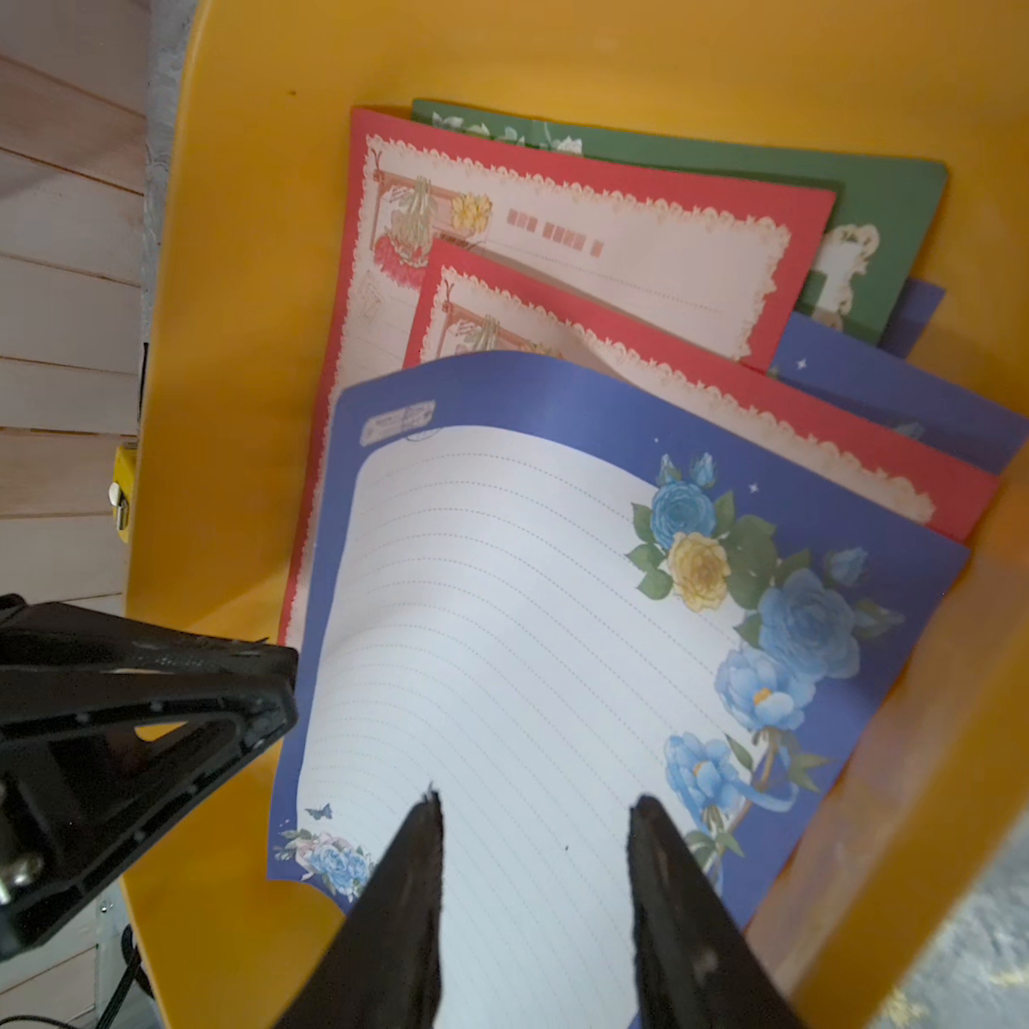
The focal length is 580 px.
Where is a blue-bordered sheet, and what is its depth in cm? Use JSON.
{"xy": [533, 625], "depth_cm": 16.8}
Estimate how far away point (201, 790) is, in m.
0.153
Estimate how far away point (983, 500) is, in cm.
10.8
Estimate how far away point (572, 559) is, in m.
0.160
